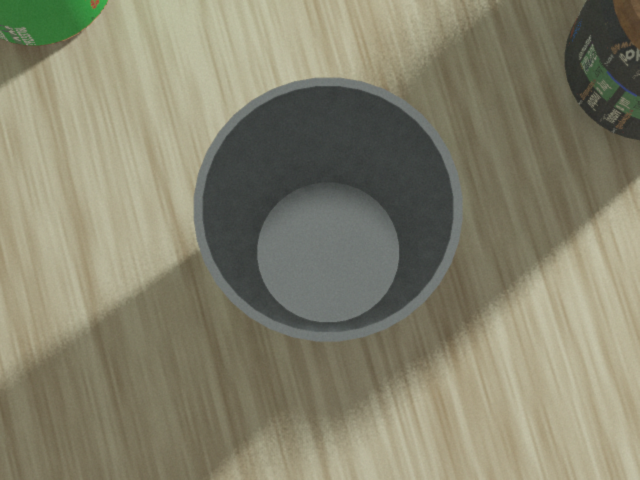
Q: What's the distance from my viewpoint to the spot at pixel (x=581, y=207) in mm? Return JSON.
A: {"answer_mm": 537}
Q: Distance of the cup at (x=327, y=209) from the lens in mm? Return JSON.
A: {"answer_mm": 533}
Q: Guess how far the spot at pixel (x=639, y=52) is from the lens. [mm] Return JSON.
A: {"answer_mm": 462}
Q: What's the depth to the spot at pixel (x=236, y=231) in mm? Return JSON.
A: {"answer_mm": 493}
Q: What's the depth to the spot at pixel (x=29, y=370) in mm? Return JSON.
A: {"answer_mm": 527}
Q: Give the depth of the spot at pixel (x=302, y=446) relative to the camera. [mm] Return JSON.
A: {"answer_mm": 521}
